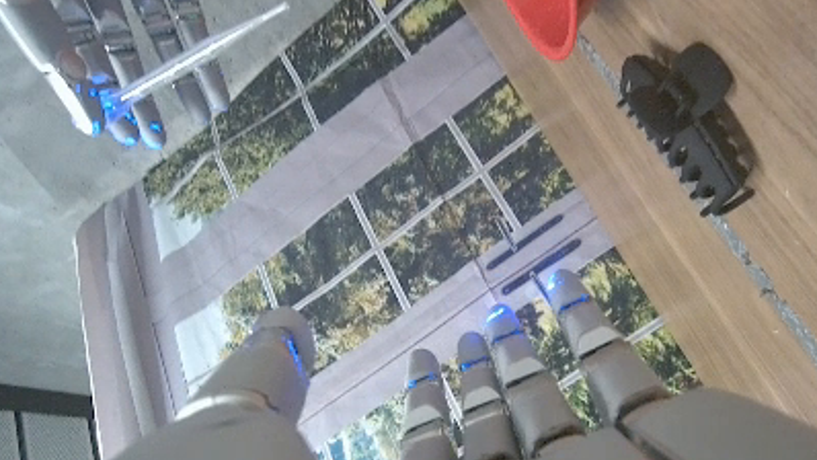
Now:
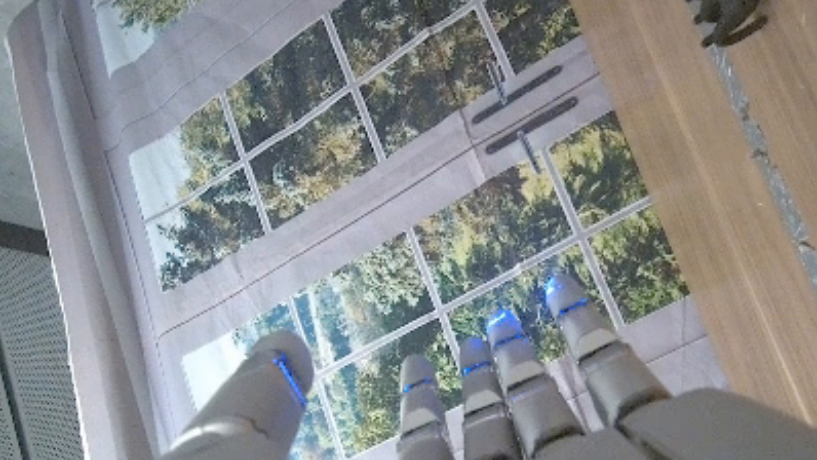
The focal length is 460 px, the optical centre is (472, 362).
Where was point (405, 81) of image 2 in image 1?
[424, 240]
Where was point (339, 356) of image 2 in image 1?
out of view
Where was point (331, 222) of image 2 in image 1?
[362, 369]
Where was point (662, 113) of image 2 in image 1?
[664, 252]
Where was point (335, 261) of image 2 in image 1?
[367, 405]
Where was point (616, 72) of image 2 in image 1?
[612, 215]
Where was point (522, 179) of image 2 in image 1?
[538, 313]
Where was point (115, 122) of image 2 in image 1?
[165, 298]
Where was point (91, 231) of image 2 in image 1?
[137, 397]
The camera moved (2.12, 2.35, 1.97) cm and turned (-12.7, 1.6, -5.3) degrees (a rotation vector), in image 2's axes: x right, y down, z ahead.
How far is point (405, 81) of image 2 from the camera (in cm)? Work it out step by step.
Same point in image 1: (424, 240)
Lens distortion: small, but non-square pixels can throw off triangulation
Estimated depth: about 62.6 cm
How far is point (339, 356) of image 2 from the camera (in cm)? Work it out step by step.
Same point in image 1: out of view, so can't triangulate
Estimated depth: about 62.5 cm
